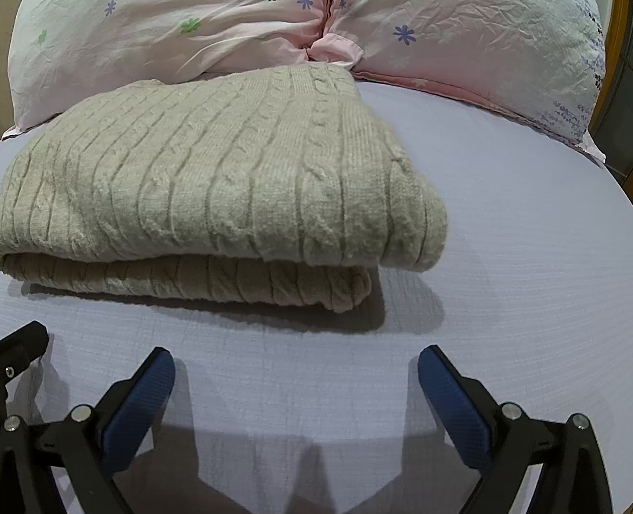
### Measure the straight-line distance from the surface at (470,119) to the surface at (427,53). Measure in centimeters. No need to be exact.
9 centimeters.

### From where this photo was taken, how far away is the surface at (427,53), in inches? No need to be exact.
10 inches.

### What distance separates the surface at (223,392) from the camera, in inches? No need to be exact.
4 inches.

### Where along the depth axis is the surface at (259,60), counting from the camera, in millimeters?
268 millimeters.

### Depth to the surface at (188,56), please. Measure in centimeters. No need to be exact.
25 centimeters.

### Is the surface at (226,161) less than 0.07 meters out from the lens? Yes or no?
No.

